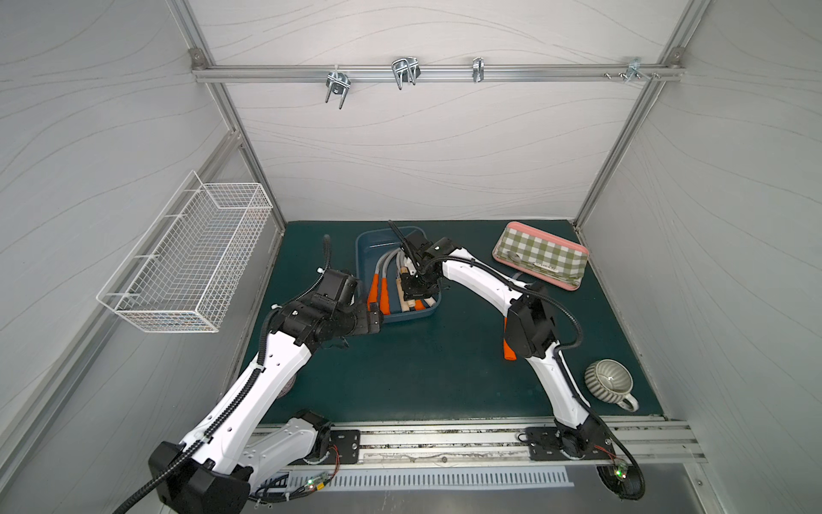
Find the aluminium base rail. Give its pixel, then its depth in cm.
(544, 442), 74.9 cm
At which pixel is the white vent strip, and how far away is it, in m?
(374, 479), 0.711 m
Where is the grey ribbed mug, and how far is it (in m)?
(610, 380), 0.849 m
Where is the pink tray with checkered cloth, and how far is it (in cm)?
(543, 255), 113.5 cm
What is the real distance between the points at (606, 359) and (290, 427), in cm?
76.8
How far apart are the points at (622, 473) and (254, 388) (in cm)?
82.9
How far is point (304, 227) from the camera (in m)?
1.219
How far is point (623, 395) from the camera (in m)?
0.769
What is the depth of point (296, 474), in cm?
71.7
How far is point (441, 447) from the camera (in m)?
0.765
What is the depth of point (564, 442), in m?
0.669
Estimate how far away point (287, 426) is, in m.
0.611
